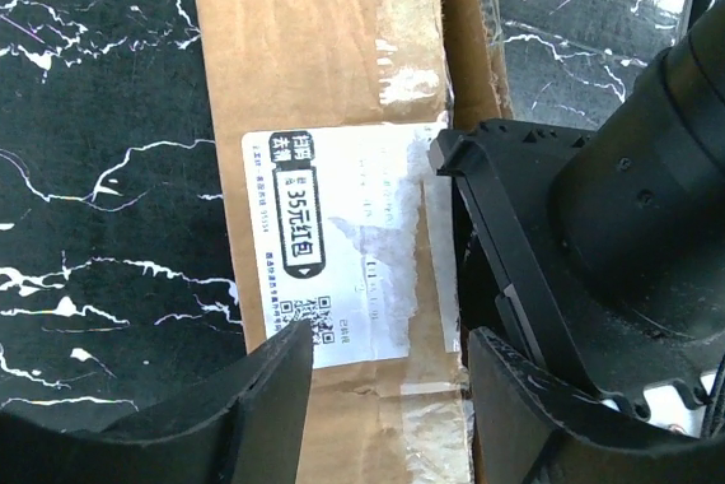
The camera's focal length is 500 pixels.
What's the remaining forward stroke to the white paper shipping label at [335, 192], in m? 0.035 metres in the pointing direction.
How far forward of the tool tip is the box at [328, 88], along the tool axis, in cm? 5.4 centimetres forward.
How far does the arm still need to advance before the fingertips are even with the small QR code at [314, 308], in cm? Estimated 1.2 centimetres.
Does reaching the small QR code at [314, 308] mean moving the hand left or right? Left, that's it.
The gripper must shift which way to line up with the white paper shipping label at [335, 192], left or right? Looks like left.
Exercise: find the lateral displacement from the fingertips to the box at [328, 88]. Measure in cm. 1.9 centimetres left, more or less.
